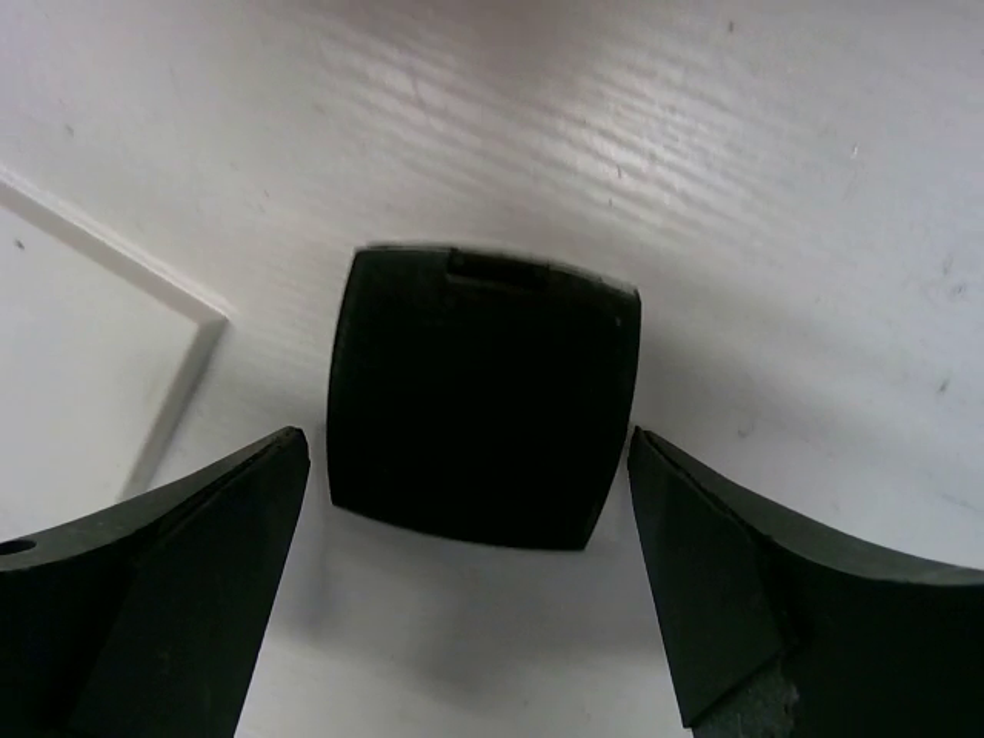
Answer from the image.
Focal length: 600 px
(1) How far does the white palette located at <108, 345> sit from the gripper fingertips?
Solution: 9.6 centimetres.
